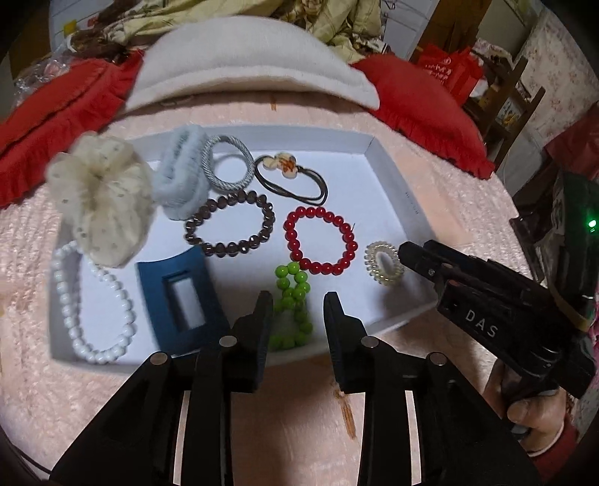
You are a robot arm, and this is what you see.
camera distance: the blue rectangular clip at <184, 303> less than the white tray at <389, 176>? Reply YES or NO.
YES
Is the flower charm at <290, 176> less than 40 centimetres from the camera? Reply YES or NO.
YES
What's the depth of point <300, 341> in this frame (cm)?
15.2 centimetres
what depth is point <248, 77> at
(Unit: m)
0.239 metres
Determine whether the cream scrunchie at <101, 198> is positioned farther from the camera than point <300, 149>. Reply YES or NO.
NO
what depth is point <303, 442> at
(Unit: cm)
12.1 centimetres
